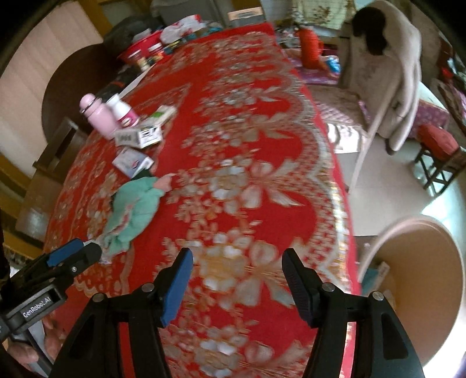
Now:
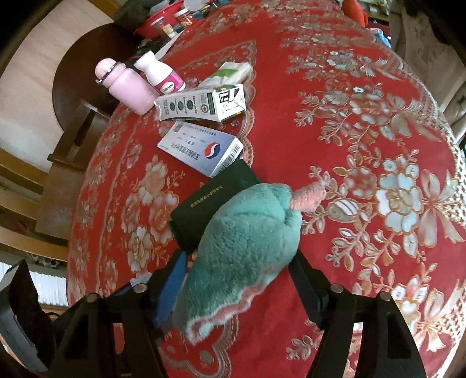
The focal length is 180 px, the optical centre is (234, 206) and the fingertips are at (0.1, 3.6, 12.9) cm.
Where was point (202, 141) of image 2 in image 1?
[133, 159]
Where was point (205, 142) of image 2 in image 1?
[134, 160]
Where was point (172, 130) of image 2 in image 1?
[121, 152]
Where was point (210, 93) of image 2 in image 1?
[137, 131]
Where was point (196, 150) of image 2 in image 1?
[129, 165]
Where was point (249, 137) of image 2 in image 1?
[158, 156]
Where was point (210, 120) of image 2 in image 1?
[137, 147]
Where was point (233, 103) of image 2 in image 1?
[152, 137]
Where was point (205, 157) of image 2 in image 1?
[131, 168]
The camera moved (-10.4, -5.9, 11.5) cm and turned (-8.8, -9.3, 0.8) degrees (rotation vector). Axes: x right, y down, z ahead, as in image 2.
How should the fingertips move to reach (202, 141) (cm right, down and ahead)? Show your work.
Same point in image 1: (133, 159)
Lens distortion: too large to triangulate
Depth by eye ≈ 17.2 cm
Right of the camera ≈ -3.2 cm
Down from the camera ≈ -6.6 cm
Offset = (right, down, depth) - fingertips = (-3.2, -6.6, 17.2) - (0.1, 3.6, 12.9) = (-3.3, -10.2, 4.3) cm
Is that point where the fingertips would close? no
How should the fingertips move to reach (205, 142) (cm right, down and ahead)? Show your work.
Same point in image 1: (134, 160)
Lens distortion: too large to triangulate
Depth by eye ≈ 17.0 cm
Right of the camera ≈ -2.9 cm
Down from the camera ≈ -6.4 cm
Offset = (right, down, depth) - fingertips = (-2.9, -6.4, 17.0) - (0.1, 3.6, 12.9) = (-3.0, -10.0, 4.1) cm
Is that point where the fingertips would close? no
